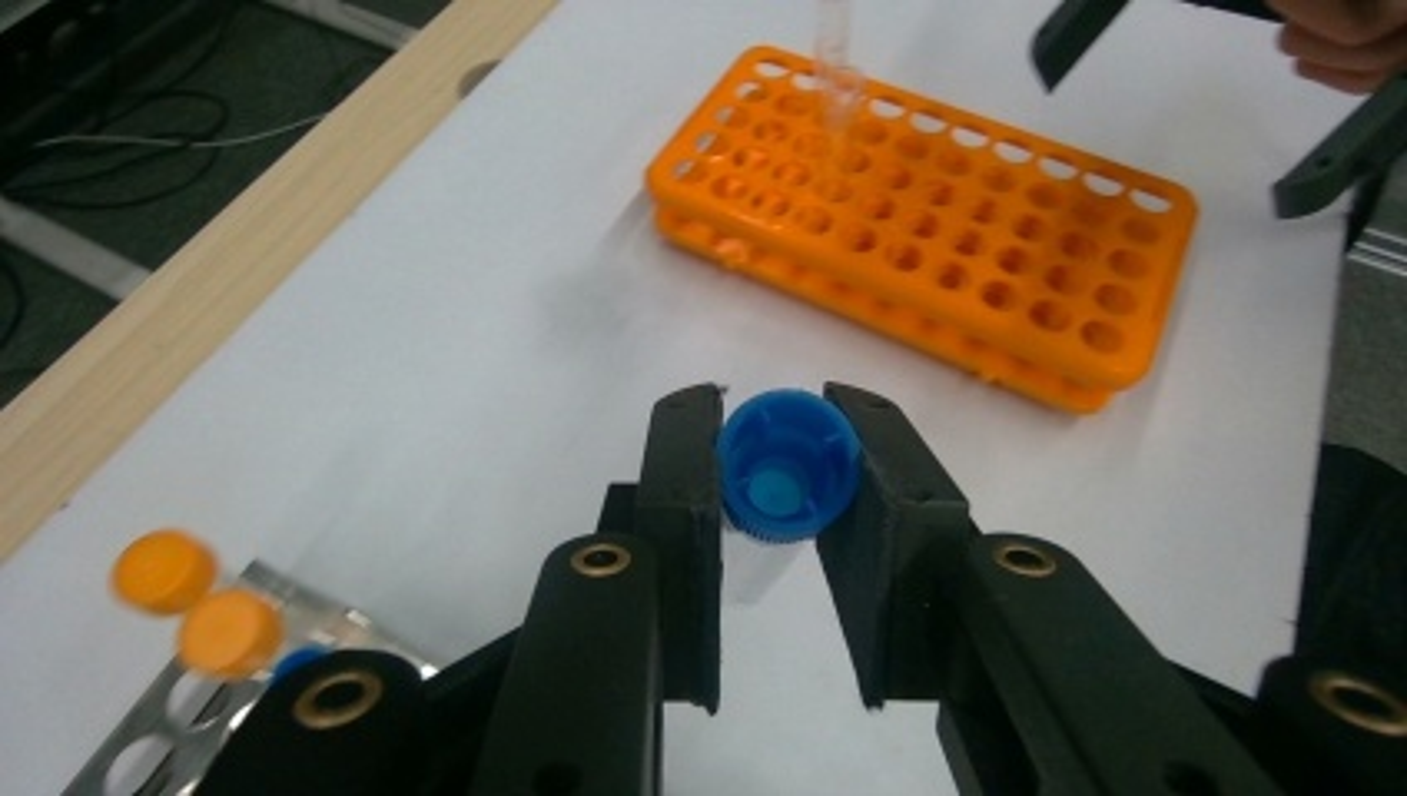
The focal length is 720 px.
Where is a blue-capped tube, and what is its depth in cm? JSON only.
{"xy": [788, 465], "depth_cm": 9.5}
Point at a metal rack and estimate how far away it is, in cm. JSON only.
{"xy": [150, 737], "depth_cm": 21.5}
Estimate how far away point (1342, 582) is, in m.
0.402
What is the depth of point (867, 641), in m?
0.082
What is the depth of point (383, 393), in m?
0.354
